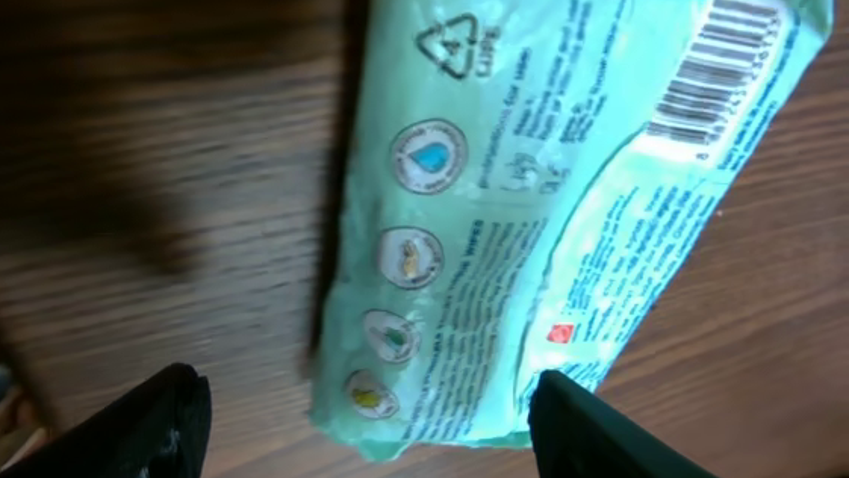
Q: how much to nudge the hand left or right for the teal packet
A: Maybe 4 cm to the right.
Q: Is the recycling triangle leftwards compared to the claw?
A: no
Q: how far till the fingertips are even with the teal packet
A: Around 1 cm forward.
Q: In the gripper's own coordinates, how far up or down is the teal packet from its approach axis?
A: I'd say 6 cm up.
